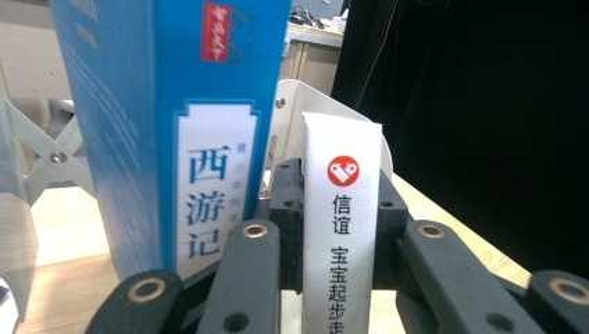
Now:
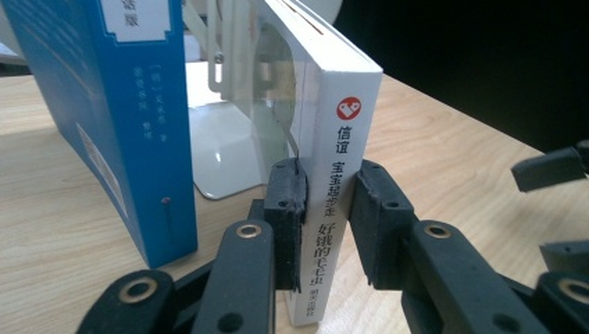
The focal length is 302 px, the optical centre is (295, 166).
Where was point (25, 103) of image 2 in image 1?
[85, 221]
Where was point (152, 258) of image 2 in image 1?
out of view
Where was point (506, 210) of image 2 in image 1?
out of view
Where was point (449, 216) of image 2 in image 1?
out of view
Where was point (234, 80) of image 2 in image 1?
hidden
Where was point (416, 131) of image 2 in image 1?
hidden
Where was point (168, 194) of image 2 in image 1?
out of view
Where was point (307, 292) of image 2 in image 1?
out of view
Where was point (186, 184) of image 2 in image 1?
out of view
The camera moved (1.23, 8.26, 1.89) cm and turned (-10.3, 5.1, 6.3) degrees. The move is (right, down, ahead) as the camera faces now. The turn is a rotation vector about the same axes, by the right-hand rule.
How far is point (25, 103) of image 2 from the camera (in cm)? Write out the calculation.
Match in image 1: (85, 221)
Lens distortion: small
Without the rotation = (85, 221) rotated by (10.3, -5.1, -6.3) degrees = (53, 193)
Parallax in y = 193 - 103 = 90 px
Pixels from centre = 193 - 166 = 27 px
Depth = (focal length × move down - pixels from centre × move ahead) / parallax = (302 × 8.26 - 27 × 1.89) / 90 = (2494.52 - 51.03) / 90 = 2443.49 / 90 = 27.1 cm
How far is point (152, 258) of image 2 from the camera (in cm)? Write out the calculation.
Match in image 1: out of view, so can't triangulate
Depth by eye ≈ 15.9 cm
